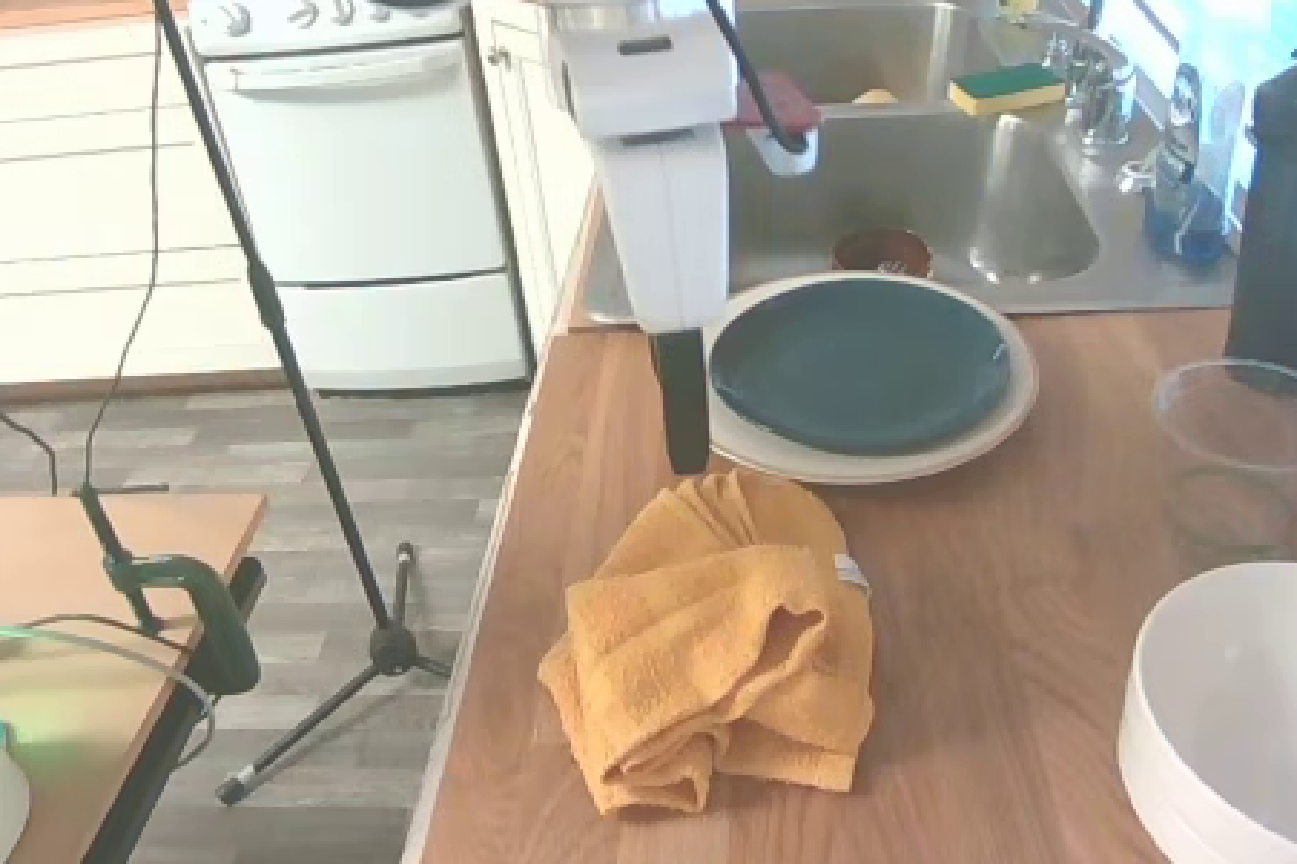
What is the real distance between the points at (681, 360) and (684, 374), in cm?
0.8
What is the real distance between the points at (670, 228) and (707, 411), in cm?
11.6
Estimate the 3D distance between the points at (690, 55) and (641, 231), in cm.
7.5
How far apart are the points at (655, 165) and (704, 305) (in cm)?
5.9
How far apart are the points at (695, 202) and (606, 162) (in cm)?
3.8
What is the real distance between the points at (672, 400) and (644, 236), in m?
0.105
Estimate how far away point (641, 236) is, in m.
0.439
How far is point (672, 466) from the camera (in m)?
0.538
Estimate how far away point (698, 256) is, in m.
0.442
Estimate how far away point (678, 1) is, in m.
0.468
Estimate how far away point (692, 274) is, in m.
0.444
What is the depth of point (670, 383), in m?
0.511
